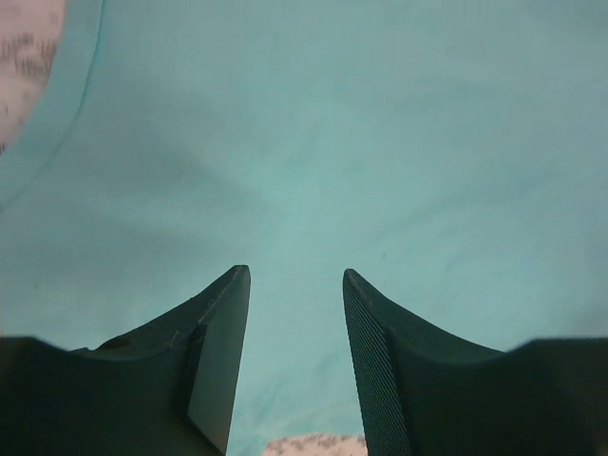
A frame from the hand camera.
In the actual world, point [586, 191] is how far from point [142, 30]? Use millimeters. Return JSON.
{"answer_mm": 331}
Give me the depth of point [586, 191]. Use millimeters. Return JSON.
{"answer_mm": 293}
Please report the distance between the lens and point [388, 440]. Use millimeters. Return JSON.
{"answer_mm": 73}
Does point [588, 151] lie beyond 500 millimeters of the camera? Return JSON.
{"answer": false}
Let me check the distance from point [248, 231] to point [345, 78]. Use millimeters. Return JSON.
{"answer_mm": 101}
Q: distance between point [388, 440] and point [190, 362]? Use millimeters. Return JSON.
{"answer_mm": 42}
